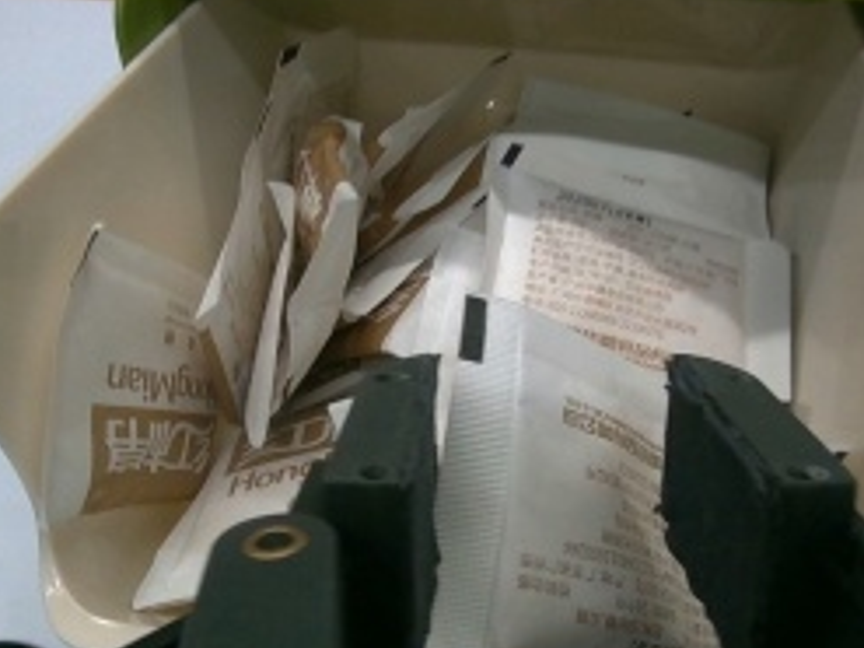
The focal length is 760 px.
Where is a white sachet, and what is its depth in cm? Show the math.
Location: (131, 432)
Opposite edges: (123, 506), (150, 248)
Size in the image = sqrt((150 - 123)^2 + (506 - 248)^2) = 259 px
Real size: about 4.8 cm
Depth = focal length * real size / size in the image = 760 * 4.8 / 259 = 14.1 cm
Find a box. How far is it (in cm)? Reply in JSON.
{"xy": [774, 40], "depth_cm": 17.4}
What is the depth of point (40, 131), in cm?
36.8
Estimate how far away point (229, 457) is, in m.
0.161
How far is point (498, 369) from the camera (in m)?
0.111
